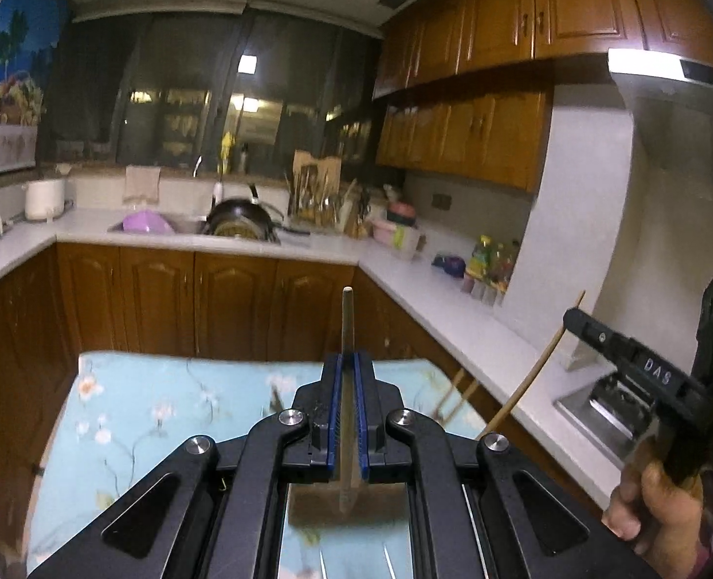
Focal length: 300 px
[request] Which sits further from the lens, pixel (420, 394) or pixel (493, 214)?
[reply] Pixel (493, 214)
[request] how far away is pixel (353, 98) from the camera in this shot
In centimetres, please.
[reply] 171 cm
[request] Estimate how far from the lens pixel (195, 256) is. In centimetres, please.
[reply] 110 cm
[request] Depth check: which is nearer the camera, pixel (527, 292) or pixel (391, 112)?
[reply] Pixel (527, 292)
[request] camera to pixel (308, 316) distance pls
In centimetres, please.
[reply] 140 cm
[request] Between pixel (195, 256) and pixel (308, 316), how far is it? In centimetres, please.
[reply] 58 cm
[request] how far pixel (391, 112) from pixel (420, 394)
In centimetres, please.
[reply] 169 cm
